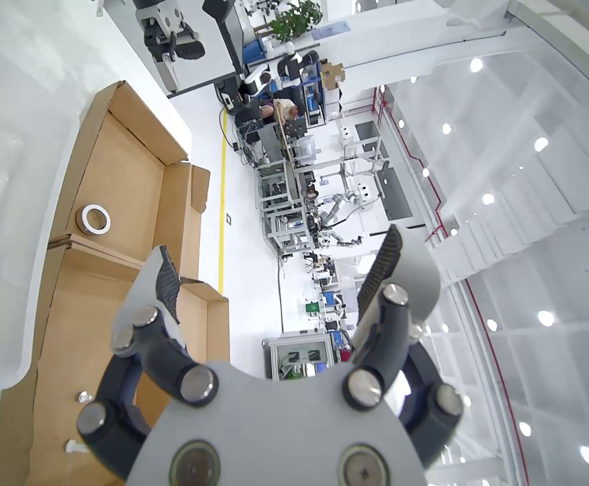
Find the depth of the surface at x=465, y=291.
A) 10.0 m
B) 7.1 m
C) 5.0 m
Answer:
C) 5.0 m
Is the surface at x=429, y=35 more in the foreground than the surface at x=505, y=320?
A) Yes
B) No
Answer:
A) Yes
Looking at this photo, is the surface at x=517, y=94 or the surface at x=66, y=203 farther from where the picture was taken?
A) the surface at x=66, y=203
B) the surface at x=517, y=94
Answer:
B) the surface at x=517, y=94
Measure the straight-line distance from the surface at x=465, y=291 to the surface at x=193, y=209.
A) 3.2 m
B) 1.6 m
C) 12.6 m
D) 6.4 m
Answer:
D) 6.4 m
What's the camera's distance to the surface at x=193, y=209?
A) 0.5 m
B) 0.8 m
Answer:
B) 0.8 m
